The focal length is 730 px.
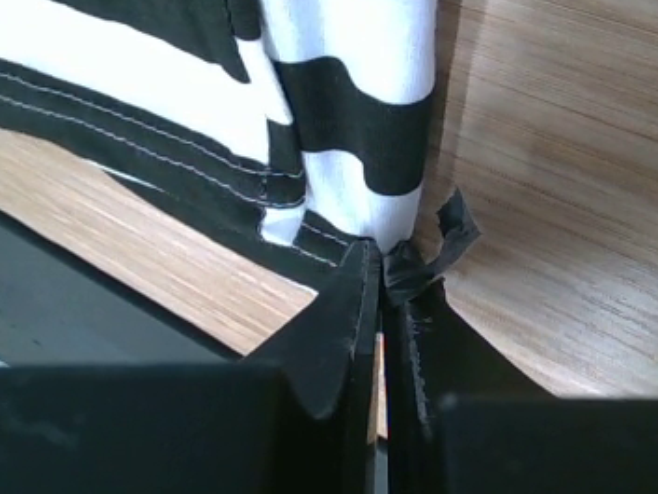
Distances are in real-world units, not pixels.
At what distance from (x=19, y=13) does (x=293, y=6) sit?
8.1 cm

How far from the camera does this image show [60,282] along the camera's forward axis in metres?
0.267

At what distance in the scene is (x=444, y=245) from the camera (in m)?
0.136

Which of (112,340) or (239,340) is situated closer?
(239,340)

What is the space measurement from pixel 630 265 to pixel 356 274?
46mm

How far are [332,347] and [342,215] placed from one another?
54mm

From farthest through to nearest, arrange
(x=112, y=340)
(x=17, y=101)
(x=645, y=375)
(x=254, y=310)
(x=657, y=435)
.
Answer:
(x=112, y=340) → (x=254, y=310) → (x=17, y=101) → (x=645, y=375) → (x=657, y=435)

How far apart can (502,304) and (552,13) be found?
0.062 meters

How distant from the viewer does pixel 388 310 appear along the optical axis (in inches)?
4.35

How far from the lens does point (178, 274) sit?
0.218m

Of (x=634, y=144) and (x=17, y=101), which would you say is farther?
(x=17, y=101)

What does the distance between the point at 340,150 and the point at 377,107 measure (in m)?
0.017

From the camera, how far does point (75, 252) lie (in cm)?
25.2

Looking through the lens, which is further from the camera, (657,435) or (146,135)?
(146,135)

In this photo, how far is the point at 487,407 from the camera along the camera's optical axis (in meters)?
0.034

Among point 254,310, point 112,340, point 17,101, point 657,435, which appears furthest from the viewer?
point 112,340

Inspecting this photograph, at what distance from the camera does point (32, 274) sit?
27.9 centimetres

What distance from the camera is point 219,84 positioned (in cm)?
13.9

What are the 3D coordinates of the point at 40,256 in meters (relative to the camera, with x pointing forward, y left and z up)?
(0.265, 0.100, -0.003)

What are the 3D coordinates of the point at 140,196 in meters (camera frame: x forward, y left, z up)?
(0.193, 0.048, 0.013)

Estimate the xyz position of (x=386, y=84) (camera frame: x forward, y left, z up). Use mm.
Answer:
(112, -9, 25)

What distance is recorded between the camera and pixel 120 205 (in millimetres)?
214
